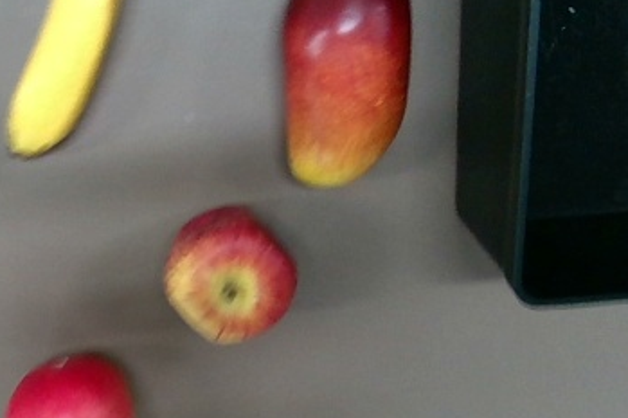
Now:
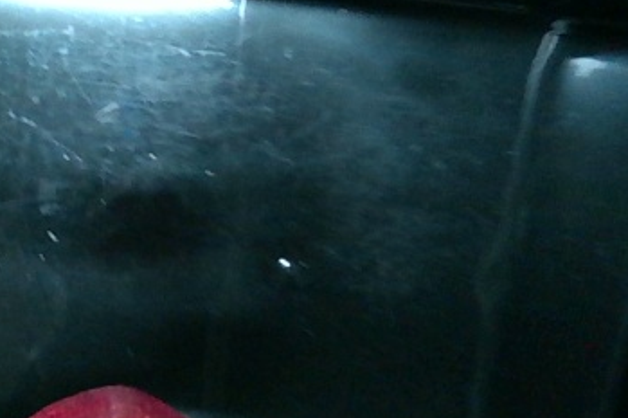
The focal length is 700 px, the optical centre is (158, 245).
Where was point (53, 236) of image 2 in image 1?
[572, 10]
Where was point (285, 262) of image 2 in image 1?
out of view
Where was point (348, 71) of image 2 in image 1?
out of view
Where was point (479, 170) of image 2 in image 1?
out of view
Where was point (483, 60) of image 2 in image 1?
out of view
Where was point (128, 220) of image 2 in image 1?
out of view
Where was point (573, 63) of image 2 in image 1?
out of view
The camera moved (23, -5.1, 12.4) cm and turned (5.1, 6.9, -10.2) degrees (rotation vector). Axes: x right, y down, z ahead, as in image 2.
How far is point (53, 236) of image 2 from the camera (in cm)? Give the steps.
Match in image 1: (572, 10)
Lens distortion: small
Corrected for the turn = (572, 10) rotated by (-5.1, -6.9, 10.2) degrees = (485, 152)
Parallax in x = 485 - 53 = 432 px
Pixels from centre = 485 - 158 = 327 px
Depth = (focal length × move right - pixels from centre × move ahead) / parallax = (700 × 23 - 327 × 12.4) / 432 = (16100 - 4054.8) / 432 = 12045.2 / 432 = 27.9 cm
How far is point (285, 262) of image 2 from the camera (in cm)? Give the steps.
Match in image 1: out of view, so can't triangulate
Depth ≈ 27.9 cm
